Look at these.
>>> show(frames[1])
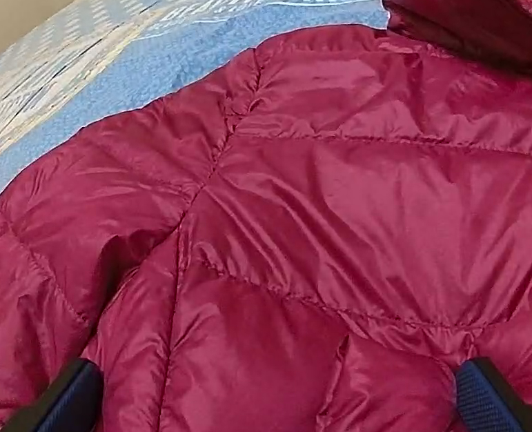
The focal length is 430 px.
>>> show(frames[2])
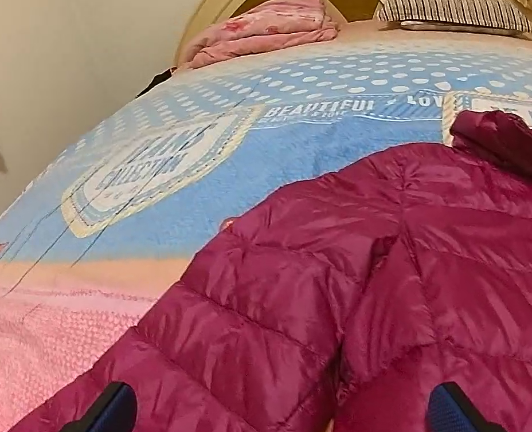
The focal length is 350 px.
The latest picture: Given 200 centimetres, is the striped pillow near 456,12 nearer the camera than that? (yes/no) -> Yes.
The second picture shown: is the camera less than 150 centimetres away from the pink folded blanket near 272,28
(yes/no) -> Yes.
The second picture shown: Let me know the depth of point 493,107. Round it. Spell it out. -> Forty-three centimetres.
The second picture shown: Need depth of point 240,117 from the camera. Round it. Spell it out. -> Fifty-seven centimetres.
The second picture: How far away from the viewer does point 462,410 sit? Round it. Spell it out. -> Eight centimetres.
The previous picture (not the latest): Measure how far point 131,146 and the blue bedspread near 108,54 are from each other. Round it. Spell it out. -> Thirty centimetres.
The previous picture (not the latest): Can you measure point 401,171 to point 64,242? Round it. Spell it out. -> Eleven centimetres.
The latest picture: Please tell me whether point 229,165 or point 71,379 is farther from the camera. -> Point 229,165.
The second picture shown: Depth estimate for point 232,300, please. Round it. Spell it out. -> Twenty centimetres.
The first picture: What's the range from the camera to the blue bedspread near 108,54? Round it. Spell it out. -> Forty centimetres.
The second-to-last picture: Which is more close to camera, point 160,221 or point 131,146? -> Point 160,221.
